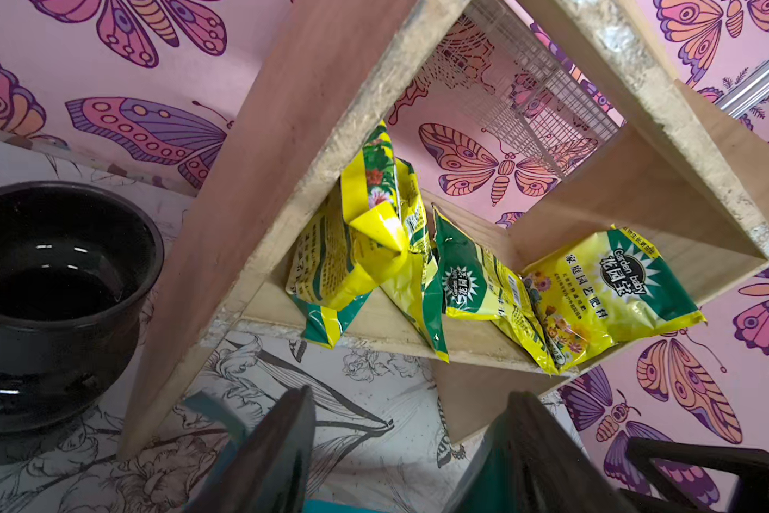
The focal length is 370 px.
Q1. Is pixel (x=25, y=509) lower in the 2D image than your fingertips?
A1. yes

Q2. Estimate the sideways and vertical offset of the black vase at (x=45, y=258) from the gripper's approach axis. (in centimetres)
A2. left by 22.9 and down by 4.4

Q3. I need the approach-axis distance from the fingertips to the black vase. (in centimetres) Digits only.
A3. 12.8

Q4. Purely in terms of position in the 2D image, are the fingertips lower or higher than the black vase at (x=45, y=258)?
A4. lower

